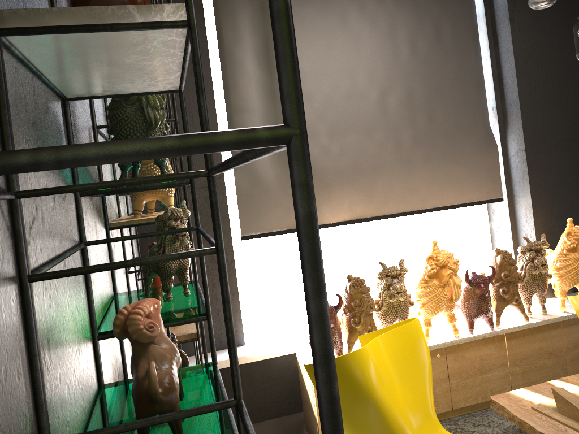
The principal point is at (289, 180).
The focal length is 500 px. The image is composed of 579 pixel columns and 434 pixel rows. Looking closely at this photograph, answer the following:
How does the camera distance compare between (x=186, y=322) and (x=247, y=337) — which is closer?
(x=186, y=322)

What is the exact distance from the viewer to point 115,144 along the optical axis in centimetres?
23

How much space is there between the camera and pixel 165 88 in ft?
3.85

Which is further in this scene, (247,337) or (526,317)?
(247,337)

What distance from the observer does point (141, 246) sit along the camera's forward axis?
3.12 metres

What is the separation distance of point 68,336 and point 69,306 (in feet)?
0.20

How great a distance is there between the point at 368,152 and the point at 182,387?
300 cm

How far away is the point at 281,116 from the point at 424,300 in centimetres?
161

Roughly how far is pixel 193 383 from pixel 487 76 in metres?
3.83

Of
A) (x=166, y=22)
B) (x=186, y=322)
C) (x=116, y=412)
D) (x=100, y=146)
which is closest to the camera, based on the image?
(x=100, y=146)

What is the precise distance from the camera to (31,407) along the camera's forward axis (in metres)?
0.64

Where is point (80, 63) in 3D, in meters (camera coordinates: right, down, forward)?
(-0.37, -0.21, 0.88)

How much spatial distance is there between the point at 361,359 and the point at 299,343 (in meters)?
1.28

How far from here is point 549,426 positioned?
8.20 feet

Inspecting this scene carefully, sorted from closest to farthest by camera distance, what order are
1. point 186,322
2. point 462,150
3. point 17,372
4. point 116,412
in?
1. point 17,372
2. point 116,412
3. point 186,322
4. point 462,150

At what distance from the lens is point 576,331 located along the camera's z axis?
351 centimetres

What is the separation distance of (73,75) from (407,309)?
2.75 m

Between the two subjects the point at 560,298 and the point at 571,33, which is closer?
the point at 560,298

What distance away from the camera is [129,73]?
3.25 ft

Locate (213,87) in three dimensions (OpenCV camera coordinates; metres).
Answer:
(-0.58, -0.72, 3.83)

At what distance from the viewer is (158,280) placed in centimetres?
183

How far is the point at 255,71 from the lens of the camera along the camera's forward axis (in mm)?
3633

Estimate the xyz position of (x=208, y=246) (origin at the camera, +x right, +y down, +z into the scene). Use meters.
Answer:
(-0.57, 0.46, 3.51)
